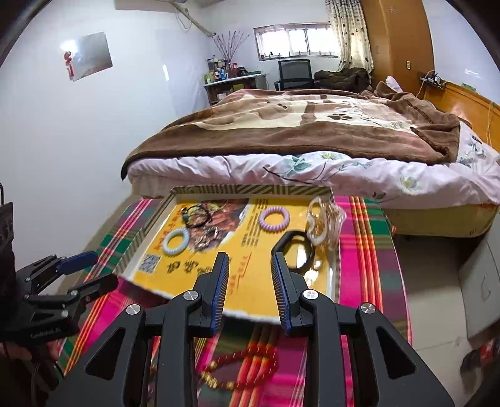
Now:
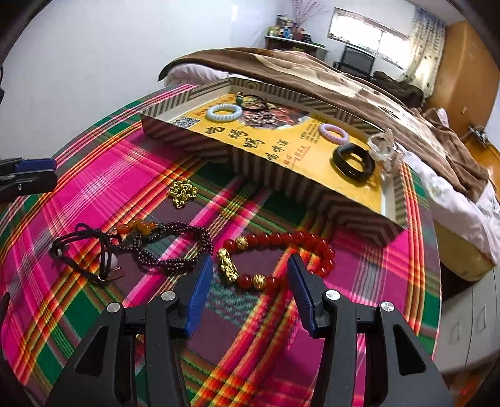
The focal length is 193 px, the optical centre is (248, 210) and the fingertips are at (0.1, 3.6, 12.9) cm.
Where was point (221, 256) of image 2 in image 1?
[203, 376]
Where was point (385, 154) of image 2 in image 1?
[318, 237]
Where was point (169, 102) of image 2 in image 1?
[131, 247]
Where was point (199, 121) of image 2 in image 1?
[160, 259]
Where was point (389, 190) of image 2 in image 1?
[333, 266]
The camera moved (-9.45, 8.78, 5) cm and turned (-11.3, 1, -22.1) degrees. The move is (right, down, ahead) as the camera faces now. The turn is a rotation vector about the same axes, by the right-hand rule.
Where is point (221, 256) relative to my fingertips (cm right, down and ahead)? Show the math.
Match in image 1: (203, 376)
Lens distortion: too large to triangulate
Depth by eye ≈ 12.9 cm
Right of the camera ≈ -1.9 cm
Down from the camera ≈ 3.2 cm
Offset = (right, down, depth) − fingertips = (-1.9, 3.2, 12.9) − (0.1, 3.6, 12.9) = (-2.0, -0.4, 0.0) cm
Between the fingers? yes
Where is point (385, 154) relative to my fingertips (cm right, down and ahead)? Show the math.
Match in image 1: (318, 237)
Lens distortion: too large to triangulate
Depth by eye ≈ 18.6 cm
Right of the camera ≈ 16.9 cm
Down from the camera ≈ -6.8 cm
Offset = (right, down, depth) − fingertips = (16.9, -6.8, 18.6) − (0.1, 3.6, 12.9) = (16.8, -10.4, 5.7) cm
Between the fingers? no
